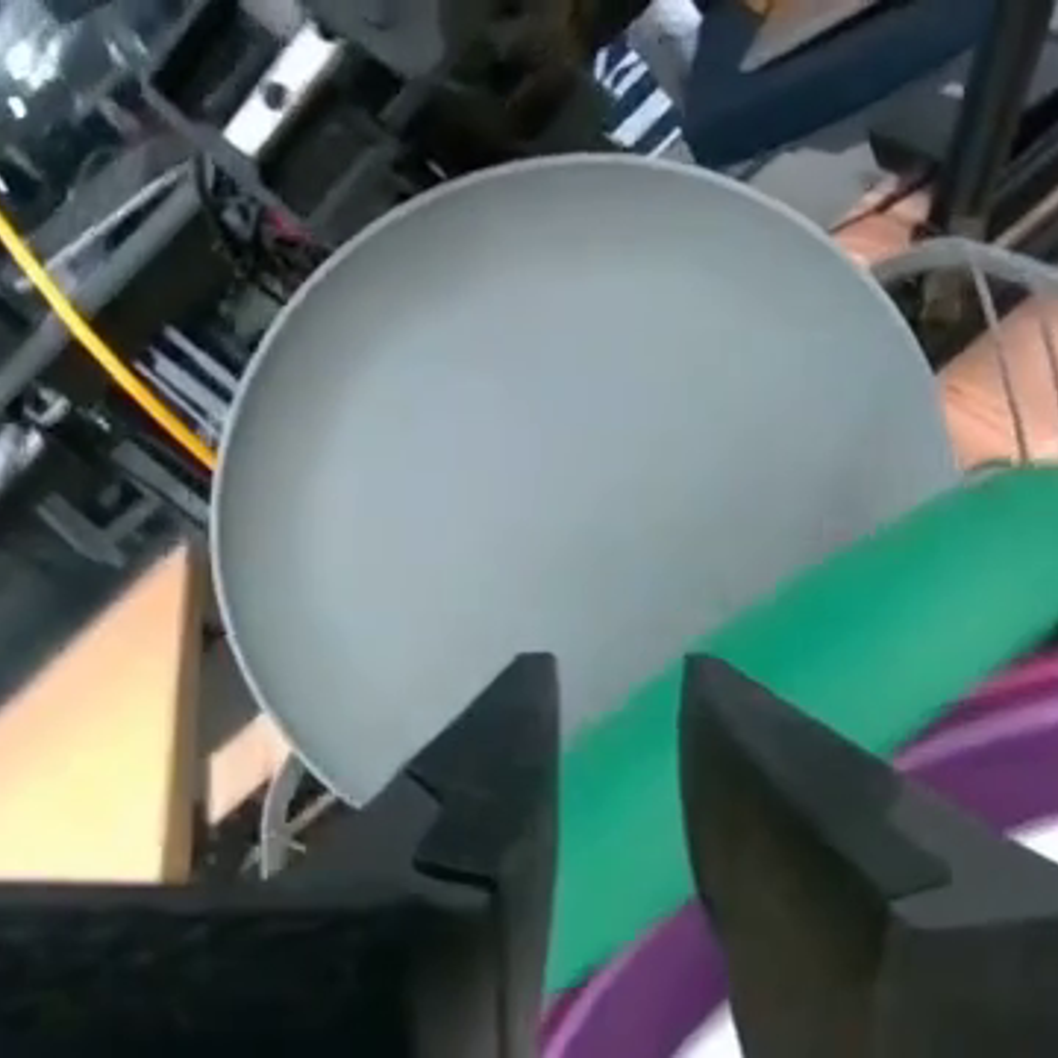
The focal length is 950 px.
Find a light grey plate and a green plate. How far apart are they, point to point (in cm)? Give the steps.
Light grey plate: at (589, 401), depth ≈ 33.8 cm
Green plate: at (883, 633), depth ≈ 15.4 cm
Gap in the image plane ≈ 7.1 cm
Depth gap = 33.8 − 15.4 = 18.4 cm
Total distance = √(gap in the image plane² + depth gap²) = √(7.1² + 18.4²) = 19.7 cm
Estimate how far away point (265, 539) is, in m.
0.339
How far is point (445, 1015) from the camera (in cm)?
4.5
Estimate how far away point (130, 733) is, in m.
0.853
